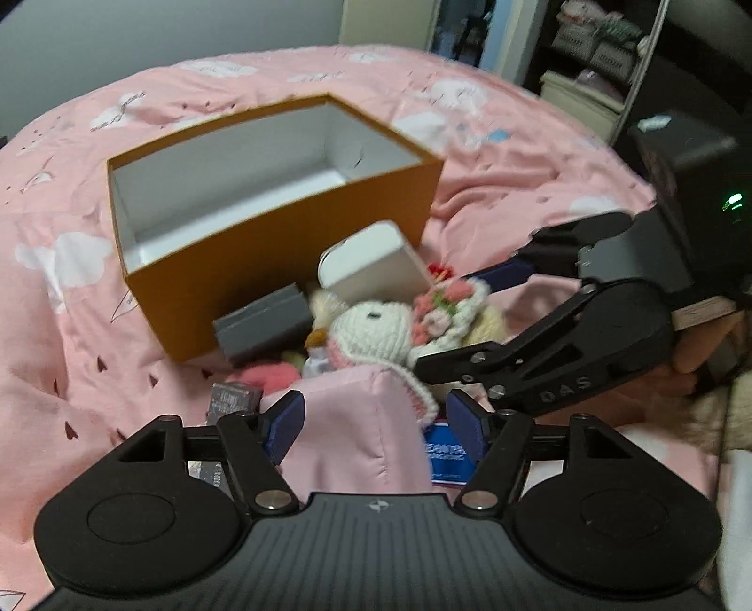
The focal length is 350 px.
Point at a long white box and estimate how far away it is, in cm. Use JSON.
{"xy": [371, 262], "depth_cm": 21.7}
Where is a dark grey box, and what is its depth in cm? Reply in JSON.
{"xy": [263, 326], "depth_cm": 25.0}
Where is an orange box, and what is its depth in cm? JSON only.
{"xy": [281, 262], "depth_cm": 27.0}
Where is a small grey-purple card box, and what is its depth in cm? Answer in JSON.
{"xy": [233, 400], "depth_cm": 19.0}
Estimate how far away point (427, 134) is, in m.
0.460
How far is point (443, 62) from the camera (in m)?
1.030
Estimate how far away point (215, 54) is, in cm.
146.6
